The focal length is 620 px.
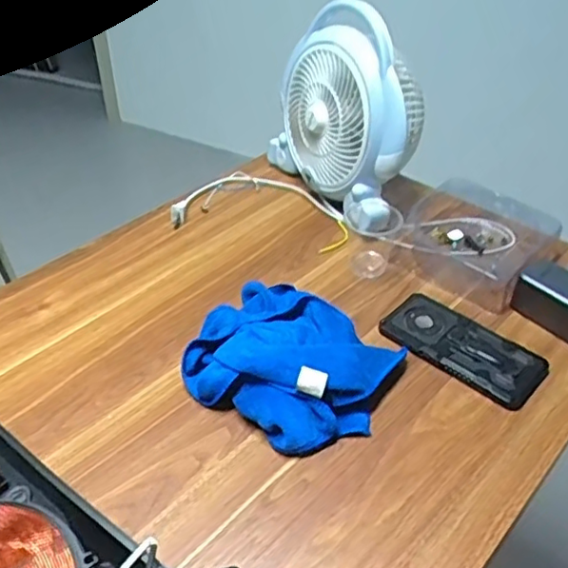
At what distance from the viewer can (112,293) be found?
2.475 ft

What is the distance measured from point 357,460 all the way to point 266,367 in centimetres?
11.8

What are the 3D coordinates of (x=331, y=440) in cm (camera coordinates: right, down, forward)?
(4.4, 14.5, 57.7)

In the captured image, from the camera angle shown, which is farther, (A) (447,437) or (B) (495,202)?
(B) (495,202)

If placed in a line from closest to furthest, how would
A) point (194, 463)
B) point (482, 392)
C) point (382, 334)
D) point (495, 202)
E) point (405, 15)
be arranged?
point (194, 463)
point (482, 392)
point (382, 334)
point (495, 202)
point (405, 15)

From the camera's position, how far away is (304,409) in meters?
0.57

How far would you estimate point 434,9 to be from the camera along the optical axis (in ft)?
4.53

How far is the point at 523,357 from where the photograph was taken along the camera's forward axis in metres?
0.66

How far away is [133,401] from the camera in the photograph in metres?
0.62

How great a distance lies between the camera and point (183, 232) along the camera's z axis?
2.842 ft

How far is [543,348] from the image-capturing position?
68.5 cm

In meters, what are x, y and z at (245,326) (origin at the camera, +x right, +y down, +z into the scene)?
(-0.039, 0.044, 0.631)

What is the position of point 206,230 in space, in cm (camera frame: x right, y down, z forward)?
(-10.9, -7.5, 87.4)

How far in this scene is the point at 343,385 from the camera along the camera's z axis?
1.914 ft

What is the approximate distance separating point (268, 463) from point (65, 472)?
182mm

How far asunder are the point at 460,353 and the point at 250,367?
0.755 feet

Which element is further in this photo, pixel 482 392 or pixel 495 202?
pixel 495 202

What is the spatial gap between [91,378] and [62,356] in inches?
2.02

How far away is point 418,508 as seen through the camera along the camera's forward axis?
20.99 inches

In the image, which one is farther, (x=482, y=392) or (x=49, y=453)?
(x=482, y=392)

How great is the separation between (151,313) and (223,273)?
11.1 centimetres

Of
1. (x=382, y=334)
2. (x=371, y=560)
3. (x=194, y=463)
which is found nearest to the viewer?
(x=371, y=560)

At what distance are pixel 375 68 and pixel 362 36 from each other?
62 millimetres
